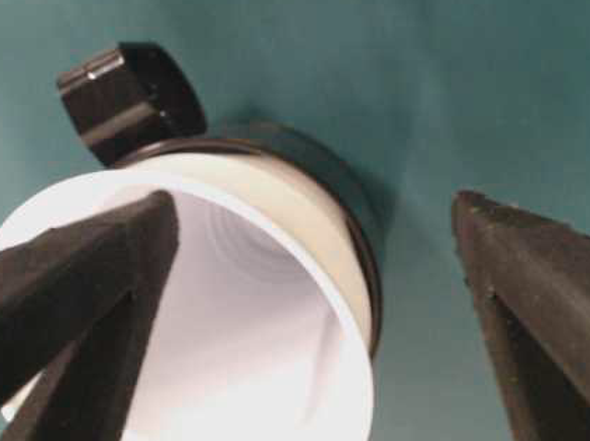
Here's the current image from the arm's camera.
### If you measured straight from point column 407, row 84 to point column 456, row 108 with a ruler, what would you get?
Roughly 15 mm.

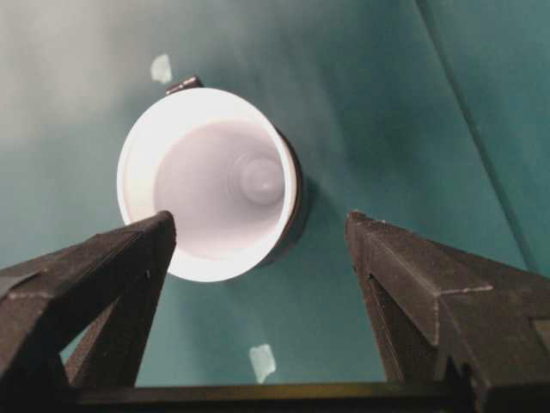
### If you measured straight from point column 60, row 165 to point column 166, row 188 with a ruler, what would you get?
Roughly 111 mm.

